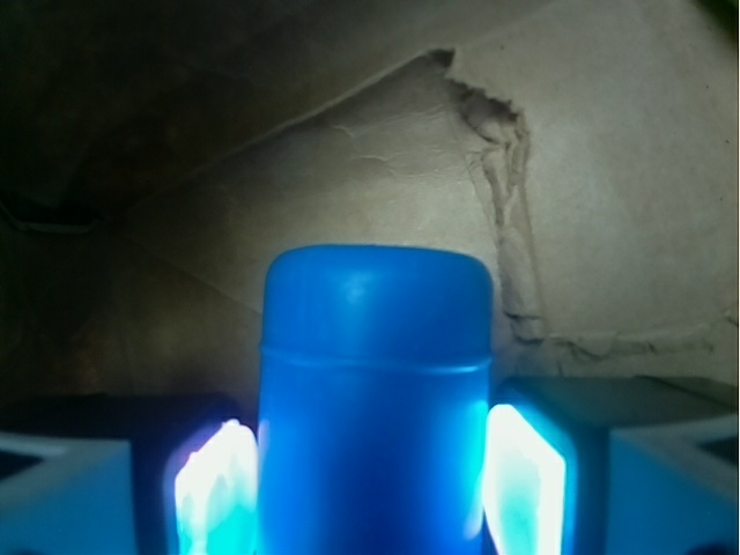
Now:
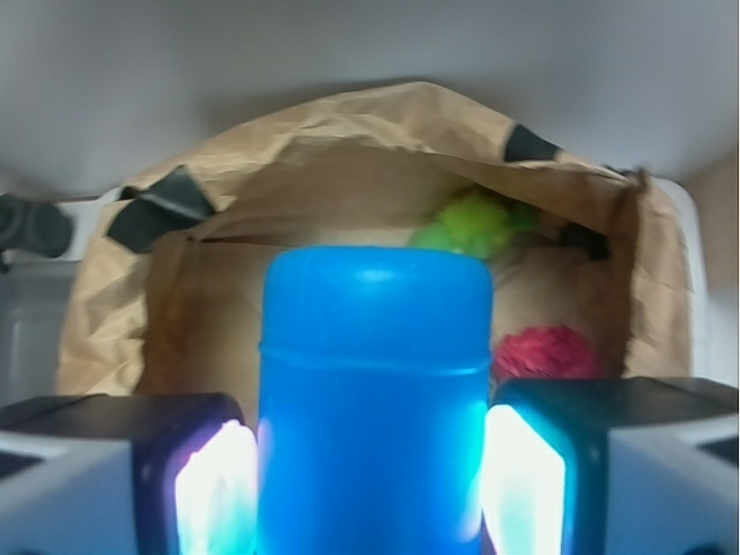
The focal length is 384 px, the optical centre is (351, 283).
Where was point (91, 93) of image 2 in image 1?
out of view
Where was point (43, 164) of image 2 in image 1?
out of view
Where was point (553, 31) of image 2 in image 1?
out of view
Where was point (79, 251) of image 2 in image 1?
out of view
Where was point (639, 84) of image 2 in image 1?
out of view
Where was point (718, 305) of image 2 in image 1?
out of view
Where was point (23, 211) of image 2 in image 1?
out of view
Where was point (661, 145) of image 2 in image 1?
out of view
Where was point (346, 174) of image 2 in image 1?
out of view
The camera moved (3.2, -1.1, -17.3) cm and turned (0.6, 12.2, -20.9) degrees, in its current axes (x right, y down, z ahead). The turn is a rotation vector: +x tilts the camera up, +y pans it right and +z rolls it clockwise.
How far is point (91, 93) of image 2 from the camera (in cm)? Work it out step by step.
Match in image 1: out of view, so can't triangulate
Depth by eye ≈ 17.4 cm
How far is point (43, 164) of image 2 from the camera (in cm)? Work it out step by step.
Match in image 1: out of view, so can't triangulate
Depth by eye ≈ 23.8 cm
